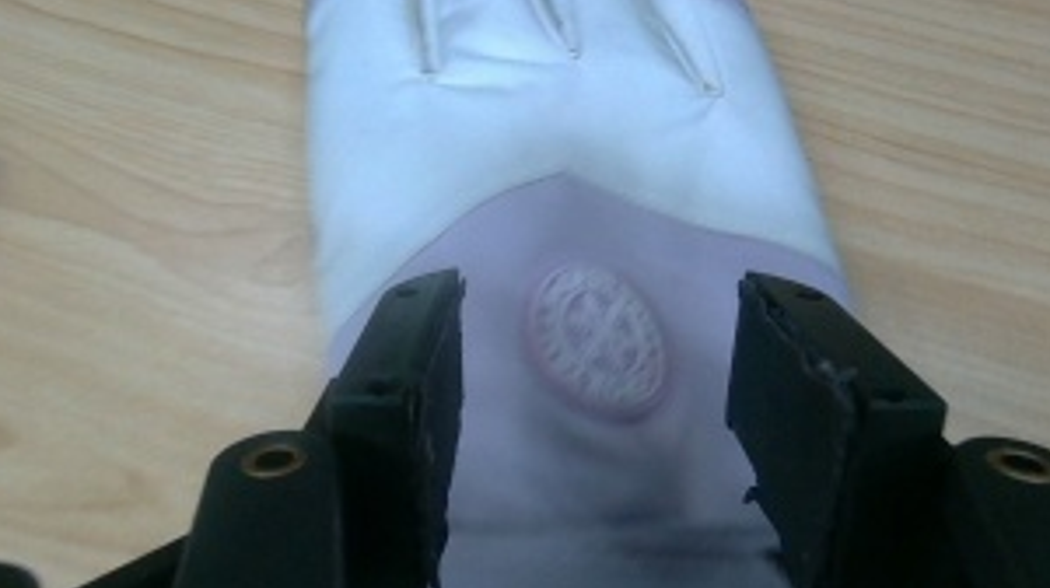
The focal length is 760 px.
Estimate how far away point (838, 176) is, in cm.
18.7
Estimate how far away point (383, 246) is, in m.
0.137
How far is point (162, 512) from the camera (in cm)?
15.6
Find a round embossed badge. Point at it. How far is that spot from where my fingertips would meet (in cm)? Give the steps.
Where the fingertips would meet: pixel (584, 344), depth: about 11.2 cm
Round embossed badge: pixel (596, 341), depth: about 11.1 cm
Forward = object depth - fingertip depth = 11.1 - 11.2 = -0.1 cm
Right of the fingertips: about 0.2 cm
Down from the fingertips: about -0.1 cm
Distance = sqrt(forward^2 + right^2 + down^2) = sqrt((-0.1)^2 + 0.2^2 + (-0.1)^2) = 0.2 cm
